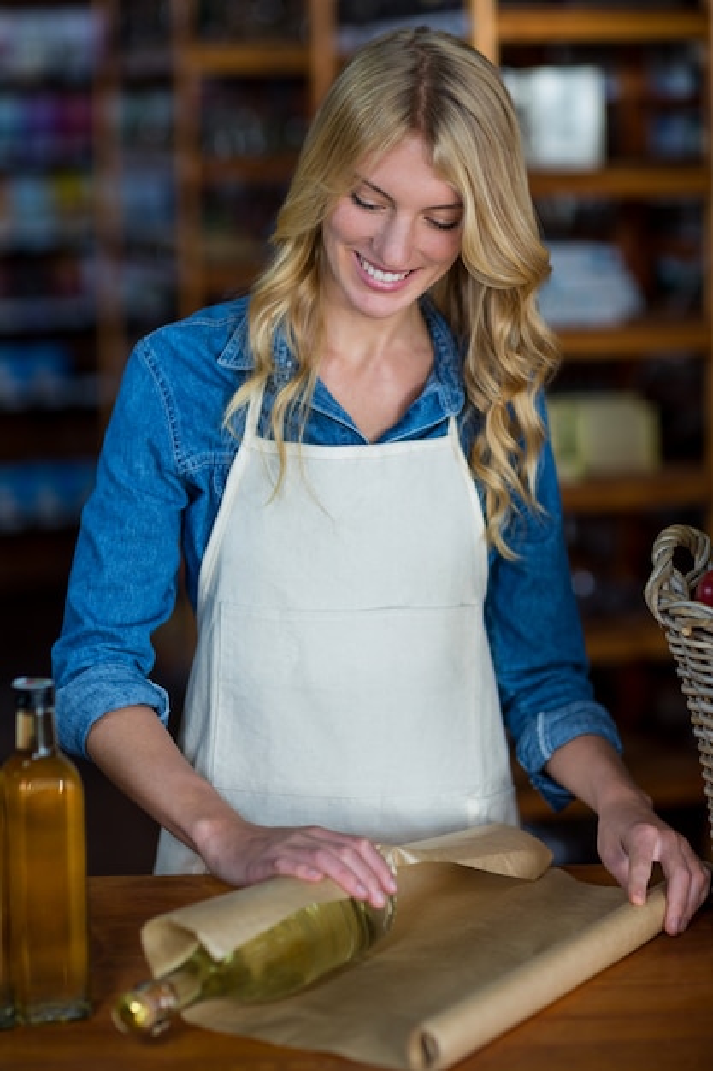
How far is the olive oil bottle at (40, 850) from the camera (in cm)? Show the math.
Opposite edges: (39, 679), (46, 1022)
Actual size ≈ 26.0 cm
Apparent size = √((46 − 39)² + (1022 − 679)²) = 343 px
Focal length ≈ 2590 px
Distance from the camera = focal length × actual size ÷ apparent size = 2590 × 26.0 ÷ 343 = 196.3 cm
